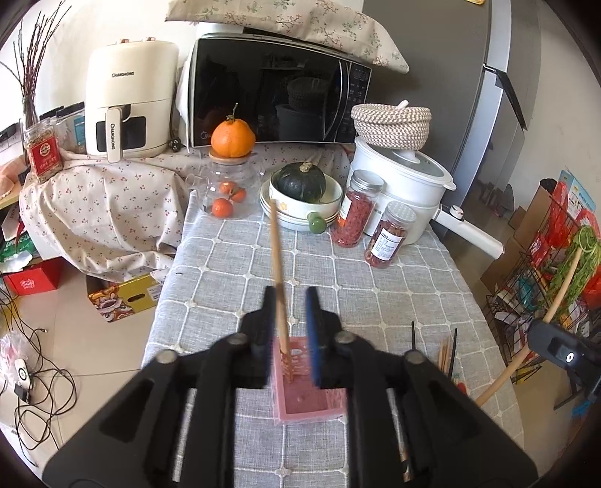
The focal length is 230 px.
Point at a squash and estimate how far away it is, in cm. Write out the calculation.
Position in the image: (301, 182)
Edges: (279, 171), (325, 190)
Size in pixels = √((325 - 279)² + (190 - 171)²) = 50 px
Physical size ≈ 9.6 cm
Depth = focal length · physical size / size in pixels = 230 · 9.6 / 50 = 44.2 cm
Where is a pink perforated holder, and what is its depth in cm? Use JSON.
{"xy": [299, 400], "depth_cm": 21.0}
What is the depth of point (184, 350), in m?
0.243
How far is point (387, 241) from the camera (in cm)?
37.5
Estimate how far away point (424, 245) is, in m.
0.486
